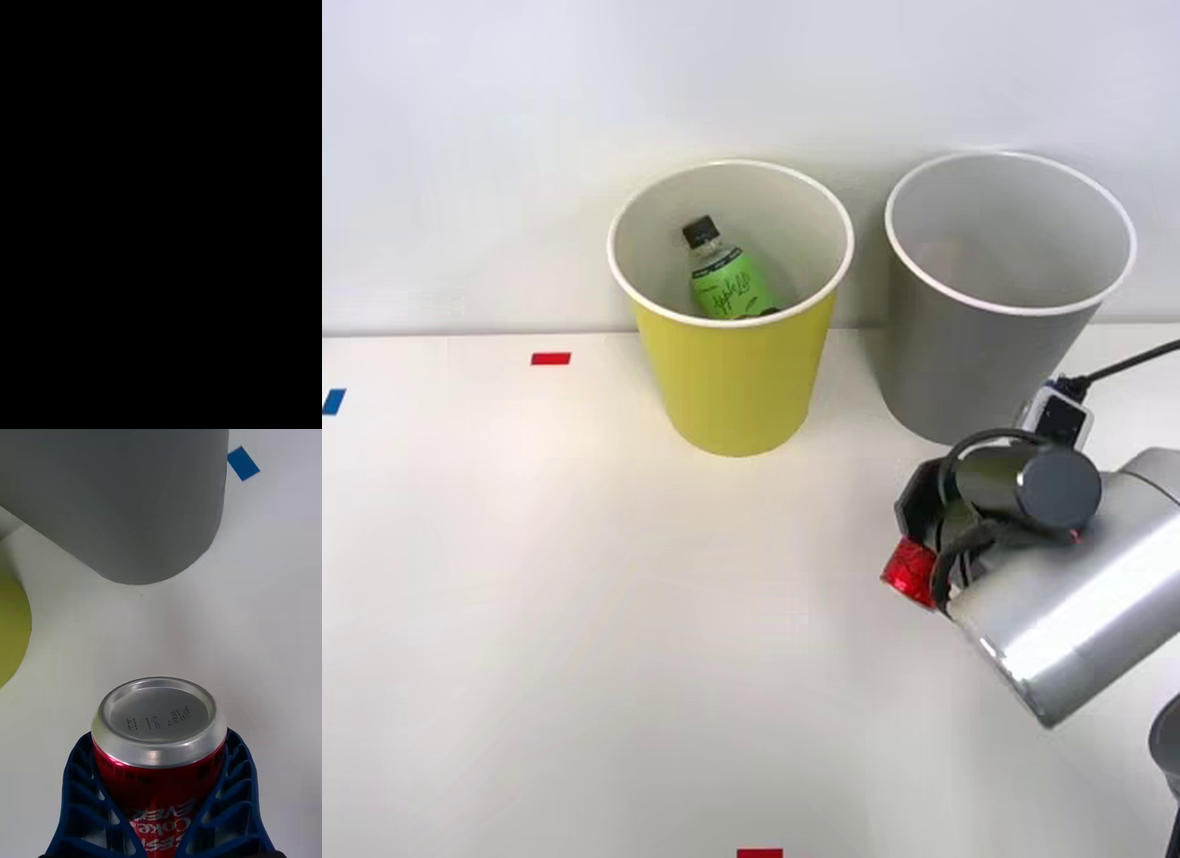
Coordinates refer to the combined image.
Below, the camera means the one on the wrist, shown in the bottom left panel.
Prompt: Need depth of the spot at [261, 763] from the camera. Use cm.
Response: It's roughly 20.0 cm from the lens.

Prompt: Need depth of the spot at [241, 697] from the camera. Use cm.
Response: It's roughly 21.3 cm from the lens.

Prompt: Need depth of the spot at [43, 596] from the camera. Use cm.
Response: It's roughly 28.4 cm from the lens.

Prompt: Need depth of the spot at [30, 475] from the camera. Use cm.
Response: It's roughly 11.3 cm from the lens.

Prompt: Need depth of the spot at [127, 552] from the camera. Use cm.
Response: It's roughly 19.5 cm from the lens.

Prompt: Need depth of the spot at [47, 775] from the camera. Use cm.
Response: It's roughly 24.5 cm from the lens.

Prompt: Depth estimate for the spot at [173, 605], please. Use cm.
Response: Around 24.3 cm.

